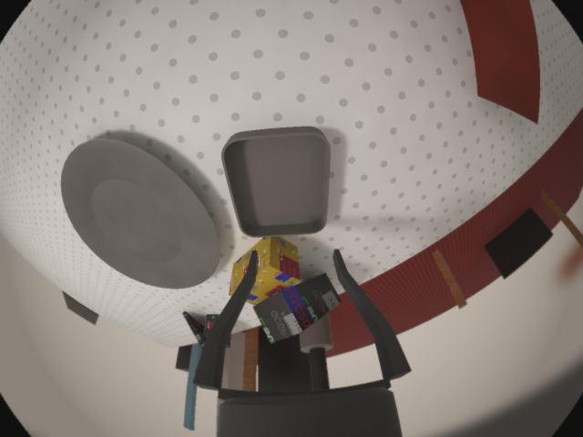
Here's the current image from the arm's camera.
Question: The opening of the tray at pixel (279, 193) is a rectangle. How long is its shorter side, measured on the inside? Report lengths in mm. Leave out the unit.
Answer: 78

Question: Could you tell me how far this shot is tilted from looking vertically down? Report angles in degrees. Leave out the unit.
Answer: 41

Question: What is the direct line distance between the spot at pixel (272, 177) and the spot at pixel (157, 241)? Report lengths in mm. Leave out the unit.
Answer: 167

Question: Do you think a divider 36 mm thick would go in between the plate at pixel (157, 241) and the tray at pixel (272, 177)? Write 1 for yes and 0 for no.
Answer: 0

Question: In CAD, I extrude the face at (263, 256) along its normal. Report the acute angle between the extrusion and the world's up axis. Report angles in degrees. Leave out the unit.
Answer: 90

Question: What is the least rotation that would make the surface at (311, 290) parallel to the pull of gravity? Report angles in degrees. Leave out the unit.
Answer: 0

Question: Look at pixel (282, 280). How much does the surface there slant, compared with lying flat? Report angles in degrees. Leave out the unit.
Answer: 0

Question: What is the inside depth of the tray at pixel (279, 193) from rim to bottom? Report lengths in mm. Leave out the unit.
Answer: 14

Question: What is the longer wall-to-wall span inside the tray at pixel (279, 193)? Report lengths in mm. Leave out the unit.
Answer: 96

